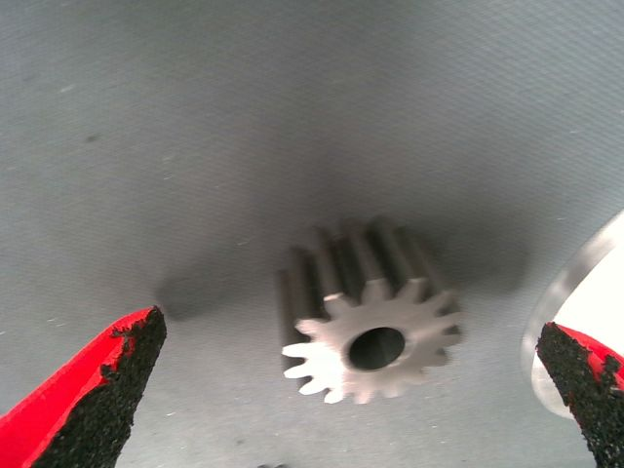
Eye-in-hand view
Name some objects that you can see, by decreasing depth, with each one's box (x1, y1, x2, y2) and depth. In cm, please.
- round white metal object: [521, 212, 624, 418], 11.2 cm
- metal gear: [280, 218, 460, 404], 7.8 cm

